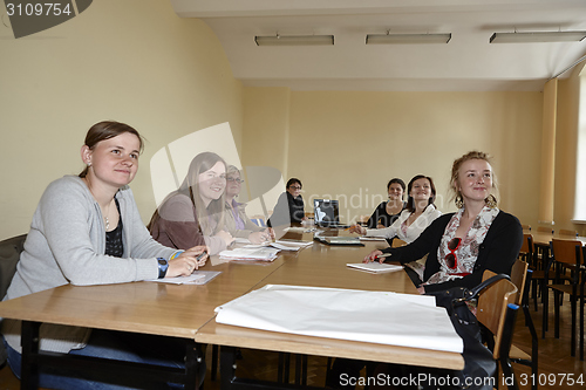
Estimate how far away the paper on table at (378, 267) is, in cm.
180.2
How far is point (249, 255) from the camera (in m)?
1.934
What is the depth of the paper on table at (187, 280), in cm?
135.8
